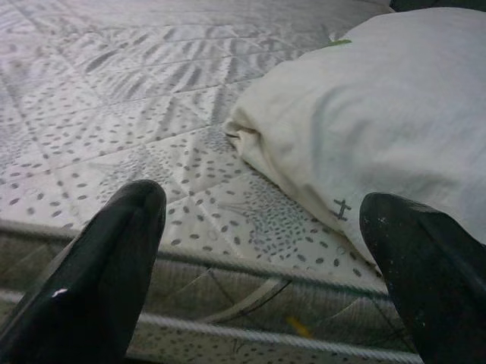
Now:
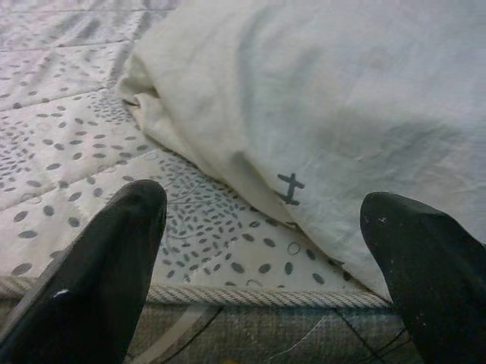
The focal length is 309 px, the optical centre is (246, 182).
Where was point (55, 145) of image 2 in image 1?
[184, 167]
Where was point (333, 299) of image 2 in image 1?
[366, 286]
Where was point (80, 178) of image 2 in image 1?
[201, 190]
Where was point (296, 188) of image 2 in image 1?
[345, 209]
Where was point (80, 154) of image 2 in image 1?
[199, 174]
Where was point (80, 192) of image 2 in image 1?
[202, 200]
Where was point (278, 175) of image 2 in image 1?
[334, 200]
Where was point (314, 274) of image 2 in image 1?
[354, 269]
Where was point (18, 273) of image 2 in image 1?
[174, 244]
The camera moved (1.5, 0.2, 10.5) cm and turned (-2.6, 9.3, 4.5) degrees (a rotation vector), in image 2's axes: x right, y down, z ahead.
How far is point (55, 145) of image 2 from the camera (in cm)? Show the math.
In image 1: (184, 167)
Lens distortion: small
Corrected for the turn = (184, 167) rotated by (2.6, -9.3, -4.5) degrees = (128, 159)
Shift in x = 128 - 55 = 73 px
Pixels from centre = 128 - 246 = -118 px
Depth = (focal length · move right - pixels from centre · move ahead) / shift = (309 · 1.5 - (-118) · 10.5) / 73 = (463.5 - (-1239)) / 73 = 1702.5 / 73 = 23.3 cm
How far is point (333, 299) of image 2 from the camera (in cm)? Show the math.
In image 1: (366, 286)
Lens distortion: small
Corrected for the turn = (366, 286) rotated by (2.6, -9.3, -4.5) degrees = (317, 259)
Shift in y = 259 - 299 = -40 px
Pixels from centre = 259 - 182 = 77 px
Depth = (focal length · move down - pixels from centre · move ahead) / shift = (309 · 0.2 - 77 · 10.5) / (-40) = (61.8 - 808.5) / (-40) = -746.7 / (-40) = 18.7 cm
